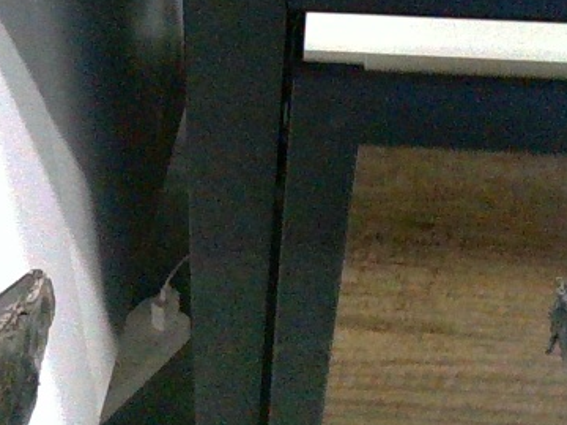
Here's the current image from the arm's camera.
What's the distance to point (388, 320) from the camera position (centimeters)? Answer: About 34.2 centimeters.
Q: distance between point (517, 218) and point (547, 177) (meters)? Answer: About 0.025 meters.
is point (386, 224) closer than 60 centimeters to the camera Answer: Yes.
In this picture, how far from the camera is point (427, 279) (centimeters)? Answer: About 32.4 centimeters.
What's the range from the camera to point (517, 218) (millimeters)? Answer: About 299 millimeters.
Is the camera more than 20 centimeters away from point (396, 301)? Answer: Yes.
